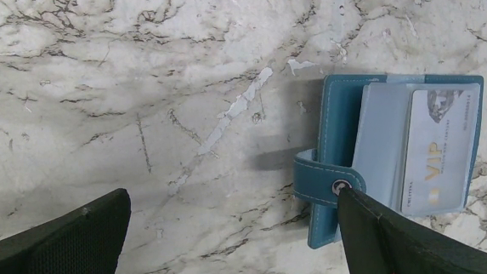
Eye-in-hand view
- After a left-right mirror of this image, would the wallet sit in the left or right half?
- left
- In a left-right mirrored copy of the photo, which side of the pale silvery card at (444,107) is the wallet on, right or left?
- right
